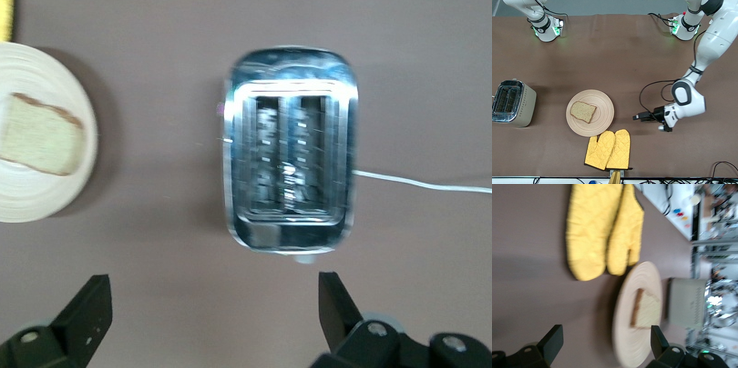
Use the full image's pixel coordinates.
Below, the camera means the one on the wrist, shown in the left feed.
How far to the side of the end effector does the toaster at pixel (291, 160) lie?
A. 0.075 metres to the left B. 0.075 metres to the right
B
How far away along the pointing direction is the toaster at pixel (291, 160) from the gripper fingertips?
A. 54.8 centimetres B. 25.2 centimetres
B
